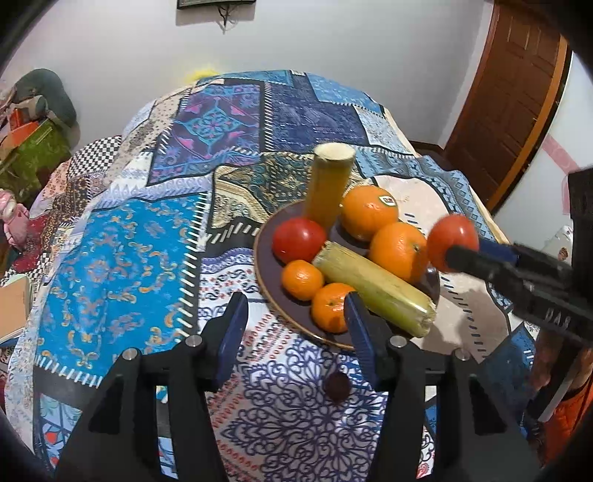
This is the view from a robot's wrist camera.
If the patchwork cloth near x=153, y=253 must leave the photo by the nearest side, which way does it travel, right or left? left
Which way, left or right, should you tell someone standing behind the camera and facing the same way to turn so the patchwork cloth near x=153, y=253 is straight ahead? left
